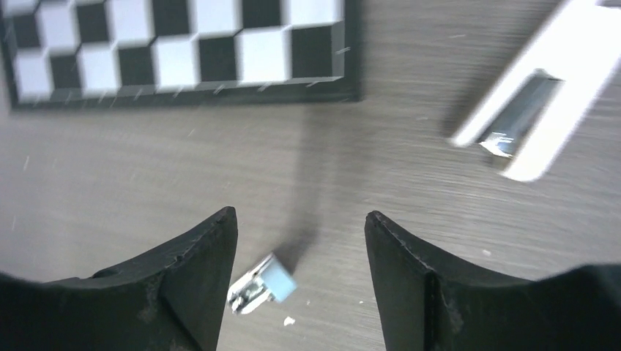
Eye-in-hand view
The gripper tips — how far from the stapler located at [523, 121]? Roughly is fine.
Around 0.15 meters.
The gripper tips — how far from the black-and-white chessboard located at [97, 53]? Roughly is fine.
Around 0.23 meters.
